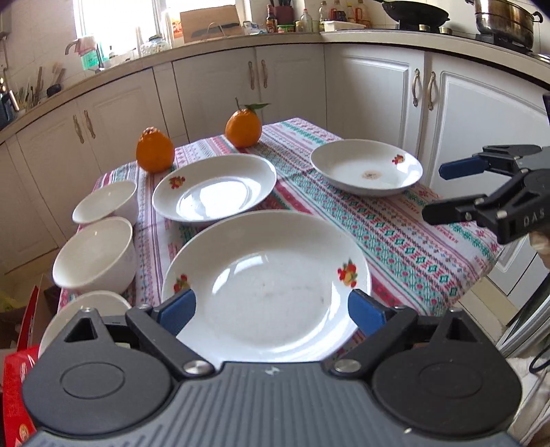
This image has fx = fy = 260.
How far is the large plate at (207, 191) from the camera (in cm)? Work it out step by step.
Actual size ≈ 17.8 cm
Edges: (155, 210), (274, 167)
Size in pixels = sqrt((274 - 155)^2 + (210 - 167)^2) = 127 px
Distance from the camera = focal length * actual size / size in pixels = 260 * 17.8 / 127 = 36.4 cm
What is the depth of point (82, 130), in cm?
83.9
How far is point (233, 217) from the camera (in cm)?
27.8
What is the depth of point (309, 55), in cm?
105.4
